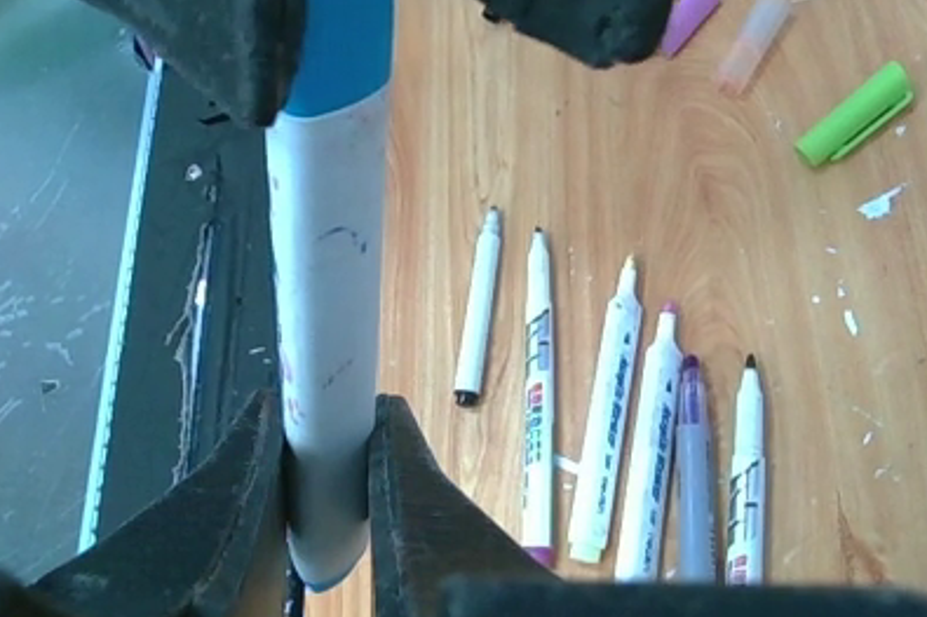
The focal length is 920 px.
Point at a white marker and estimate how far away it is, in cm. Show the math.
Pixel: (592, 517)
Endpoints: (585, 562), (631, 258)
Span in pixels = sqrt((631 - 585)^2 + (562 - 258)^2) = 307 px
Physical span ≈ 11.0 cm
Distance = focal length * physical span / span in pixels = 920 * 11.0 / 307 = 33.0 cm
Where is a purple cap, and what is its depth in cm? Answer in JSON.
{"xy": [695, 5], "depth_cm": 36.0}
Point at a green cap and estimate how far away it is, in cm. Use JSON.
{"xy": [857, 118], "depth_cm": 30.8}
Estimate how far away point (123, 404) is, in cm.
46.1
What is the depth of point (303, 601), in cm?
36.8
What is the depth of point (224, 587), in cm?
7.4
